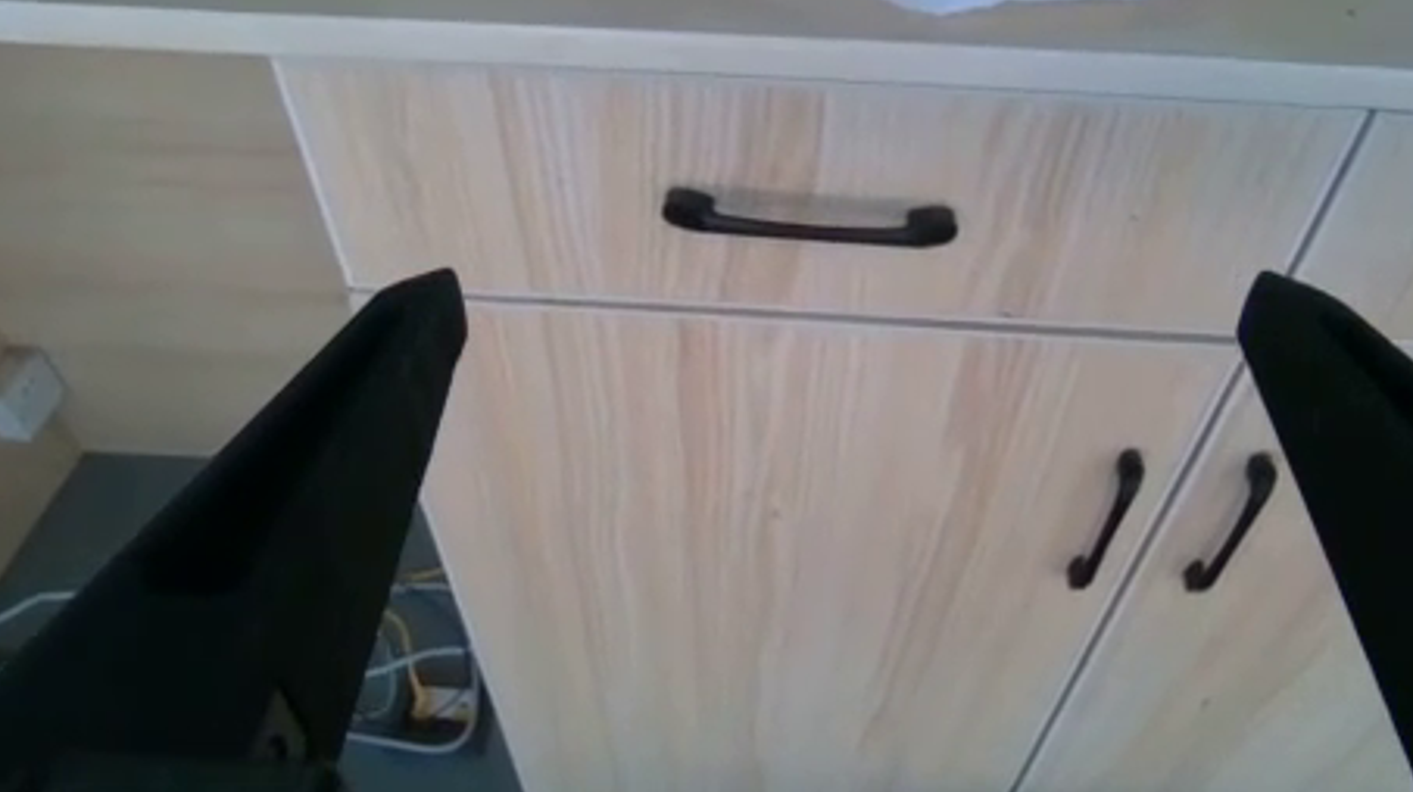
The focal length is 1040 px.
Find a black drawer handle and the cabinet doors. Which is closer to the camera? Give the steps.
Black drawer handle: at (809, 222), depth ≈ 45.5 cm
Cabinet doors: at (818, 606), depth ≈ 68.3 cm
Comparison: 45.5 < 68.3
Answer: black drawer handle
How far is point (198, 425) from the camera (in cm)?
131.7
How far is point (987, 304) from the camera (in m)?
0.486
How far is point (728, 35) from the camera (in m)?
0.393
